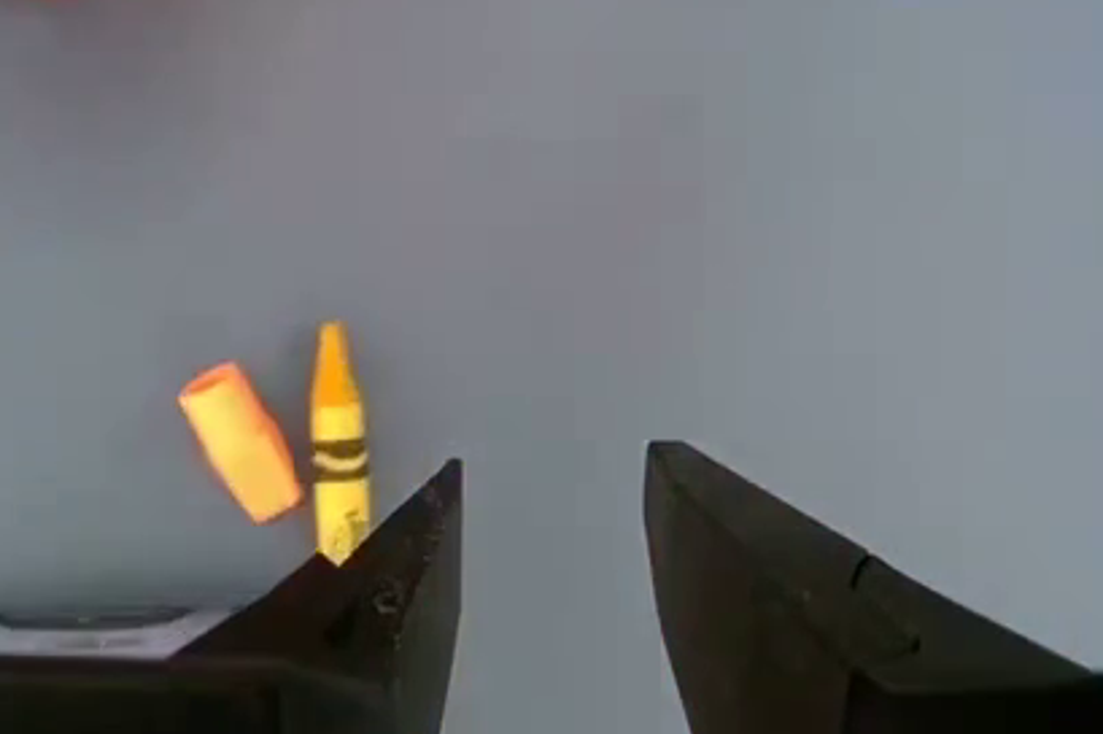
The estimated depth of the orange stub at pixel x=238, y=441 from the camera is 13 centimeters.
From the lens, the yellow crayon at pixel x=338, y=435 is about 14 centimeters away.
